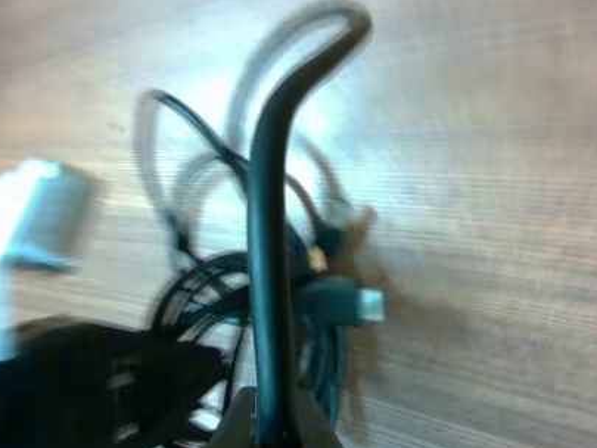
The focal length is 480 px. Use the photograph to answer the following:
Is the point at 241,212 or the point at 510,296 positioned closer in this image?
the point at 510,296

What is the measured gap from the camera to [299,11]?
29.4cm

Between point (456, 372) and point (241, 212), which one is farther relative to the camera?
point (241, 212)

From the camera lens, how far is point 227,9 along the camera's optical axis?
1.067ft

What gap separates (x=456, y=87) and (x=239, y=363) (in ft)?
0.634

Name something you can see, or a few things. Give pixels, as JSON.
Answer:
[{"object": "single cable", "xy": [264, 238]}]

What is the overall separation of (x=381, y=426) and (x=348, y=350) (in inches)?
1.63

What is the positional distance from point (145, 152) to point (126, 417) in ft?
0.718

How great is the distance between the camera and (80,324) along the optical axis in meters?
0.176

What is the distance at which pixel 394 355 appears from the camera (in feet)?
0.801

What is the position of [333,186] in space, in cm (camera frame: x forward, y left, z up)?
(27.1, -1.9, 2.1)

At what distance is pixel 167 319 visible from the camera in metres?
0.243

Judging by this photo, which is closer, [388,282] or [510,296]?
[510,296]

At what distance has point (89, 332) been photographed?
176 mm

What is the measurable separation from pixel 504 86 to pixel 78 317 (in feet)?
1.129

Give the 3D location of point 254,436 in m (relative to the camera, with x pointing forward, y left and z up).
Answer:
(0.074, 0.007, -0.034)

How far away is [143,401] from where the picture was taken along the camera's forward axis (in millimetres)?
196

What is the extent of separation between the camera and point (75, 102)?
1.338 ft
